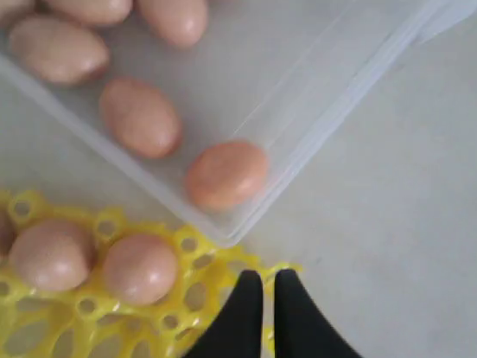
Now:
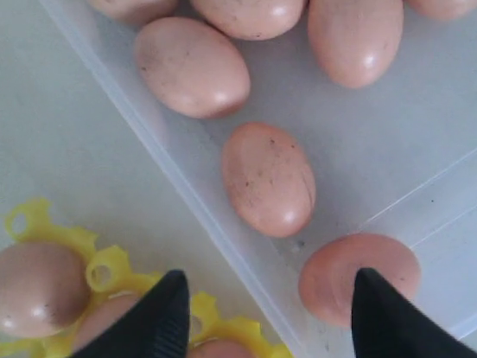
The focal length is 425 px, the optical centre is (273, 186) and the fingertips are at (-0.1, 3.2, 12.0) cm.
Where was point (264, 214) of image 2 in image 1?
[142, 138]
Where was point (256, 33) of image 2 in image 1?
[103, 19]
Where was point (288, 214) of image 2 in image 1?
[160, 136]
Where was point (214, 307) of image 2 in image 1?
[122, 215]
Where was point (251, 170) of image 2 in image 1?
[123, 108]
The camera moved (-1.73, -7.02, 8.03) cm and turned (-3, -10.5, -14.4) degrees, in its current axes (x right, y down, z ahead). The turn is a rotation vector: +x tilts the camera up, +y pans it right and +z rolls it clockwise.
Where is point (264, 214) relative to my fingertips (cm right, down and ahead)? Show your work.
Same point in image 1: (142, 138)
Lens distortion: small
With the camera's turn undone = (142, 138) rotated by (3, 10.5, 14.4) degrees = (240, 97)
Parallax in y = 97 − 214 = -117 px
Pixels from centre = 97 − 186 = -89 px
Depth = (focal length × move down − pixels from centre × move ahead) ÷ parallax = (425 × (-7.02) − (-89) × 8.03) ÷ (-117) = (-2983.5 − (-714.67)) ÷ (-117) = -2268.83 ÷ (-117) = 19.4 cm
Right of the camera = (x − centre x) × depth ÷ focal length = (264 − 273) × 19.4 ÷ 425 = -0.4 cm
Down from the camera = (y − centre y) × depth ÷ focal length = (214 − 186) × 19.4 ÷ 425 = 1.3 cm
Offset = (right, down, depth) − fingertips = (-0.4, 1.3, 19.4) − (-0.1, 3.2, 12.0) = (-0.3, -1.9, 7.4) cm
Between the fingers? no
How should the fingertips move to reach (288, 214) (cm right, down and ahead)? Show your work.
Same point in image 1: (160, 136)
Lens distortion: small
With the camera's turn undone = (160, 136) rotated by (3, 10.5, 14.4) degrees = (257, 99)
Parallax in y = 99 − 214 = -115 px
Pixels from centre = 99 − 186 = -87 px
Depth = (focal length × move down − pixels from centre × move ahead) ÷ parallax = (425 × (-7.02) − (-87) × 8.03) ÷ (-115) = (-2983.5 − (-698.61)) ÷ (-115) = -2284.89 ÷ (-115) = 19.9 cm
Right of the camera = (x − centre x) × depth ÷ focal length = (288 − 273) × 19.9 ÷ 425 = 0.7 cm
Down from the camera = (y − centre y) × depth ÷ focal length = (214 − 186) × 19.9 ÷ 425 = 1.3 cm
Offset = (right, down, depth) − fingertips = (0.7, 1.3, 19.9) − (-0.1, 3.2, 12.0) = (0.8, -1.9, 7.9) cm
Between the fingers? no
